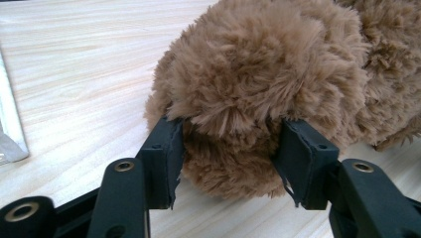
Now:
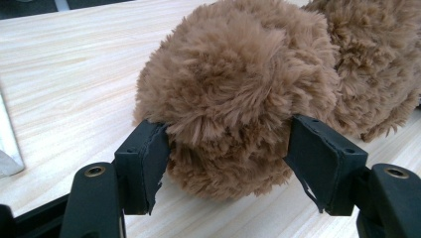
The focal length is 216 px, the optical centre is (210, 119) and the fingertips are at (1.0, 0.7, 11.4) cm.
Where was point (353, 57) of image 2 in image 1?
[382, 58]
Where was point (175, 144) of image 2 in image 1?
[193, 137]
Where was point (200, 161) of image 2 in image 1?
[219, 155]
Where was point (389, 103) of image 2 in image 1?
[411, 111]
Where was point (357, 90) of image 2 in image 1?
[382, 94]
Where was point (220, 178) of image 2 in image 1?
[239, 174]
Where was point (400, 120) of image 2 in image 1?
[417, 130]
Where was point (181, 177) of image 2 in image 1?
[196, 171]
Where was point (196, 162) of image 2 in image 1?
[214, 156]
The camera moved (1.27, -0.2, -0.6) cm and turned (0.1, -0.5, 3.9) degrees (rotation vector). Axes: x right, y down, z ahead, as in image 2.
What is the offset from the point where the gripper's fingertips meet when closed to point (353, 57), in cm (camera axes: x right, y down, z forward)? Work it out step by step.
Same point in image 1: (382, 58)
Lens distortion: small
Without the rotation = (382, 58) rotated by (-0.1, 0.5, -3.9) degrees = (380, 46)
Parallax in x = 380 - 353 = 27 px
Pixels from centre = 380 - 210 = 170 px
Depth = (focal length × move right - pixels from centre × move ahead) / parallax = (216 × 1.27 - 170 × (-0.6)) / 27 = (274.32 - (-102)) / 27 = 376.32 / 27 = 13.9 cm
Right of the camera = (x - centre x) × depth / focal length = (353 - 210) × 13.9 / 216 = 9.2 cm
Down from the camera = (y - centre y) × depth / focal length = (57 - 119) × 13.9 / 216 = -4.0 cm
From the fingertips = (right, down, depth) - fingertips = (9.2, -4.0, 13.9) - (1.0, 0.7, 11.4) = (8.2, -4.7, 2.5) cm
If I closed now, would that point be between the fingertips? no
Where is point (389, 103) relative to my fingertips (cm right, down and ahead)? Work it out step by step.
Same point in image 1: (411, 111)
Lens distortion: small
Without the rotation = (411, 111) rotated by (-0.1, 0.5, -3.9) degrees = (414, 97)
Parallax in x = 414 - 389 = 25 px
Pixels from centre = 414 - 210 = 204 px
Depth = (focal length × move right - pixels from centre × move ahead) / parallax = (216 × 1.27 - 204 × (-0.6)) / 25 = (274.32 - (-122.4)) / 25 = 396.72 / 25 = 15.9 cm
Right of the camera ≈ 13.4 cm
Down from the camera ≈ -1.2 cm
From the fingertips = (right, down, depth) - fingertips = (13.4, -1.2, 15.9) - (1.0, 0.7, 11.4) = (12.4, -1.9, 4.5) cm
If I closed now, would that point be between the fingertips? no
